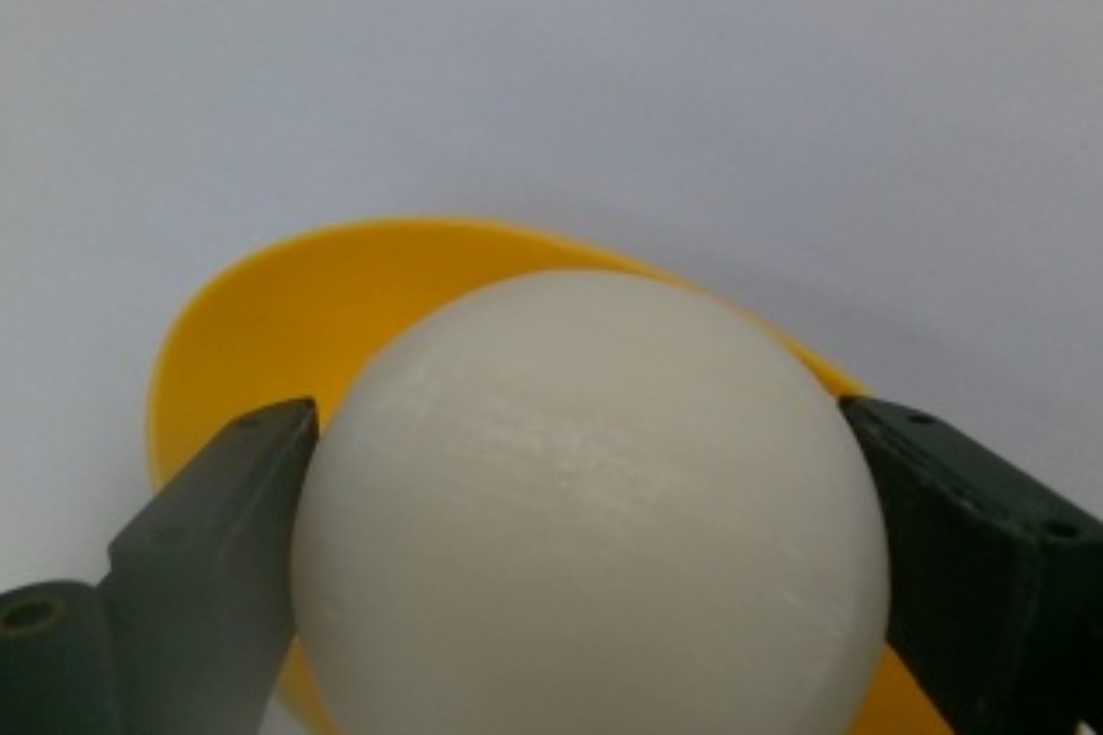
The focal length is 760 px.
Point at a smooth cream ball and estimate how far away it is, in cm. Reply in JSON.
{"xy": [594, 549], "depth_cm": 6.6}
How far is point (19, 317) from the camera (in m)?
0.186
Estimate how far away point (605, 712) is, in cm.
6.6
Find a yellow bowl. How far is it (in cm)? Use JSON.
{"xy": [279, 334], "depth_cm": 12.6}
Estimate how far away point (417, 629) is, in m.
0.068
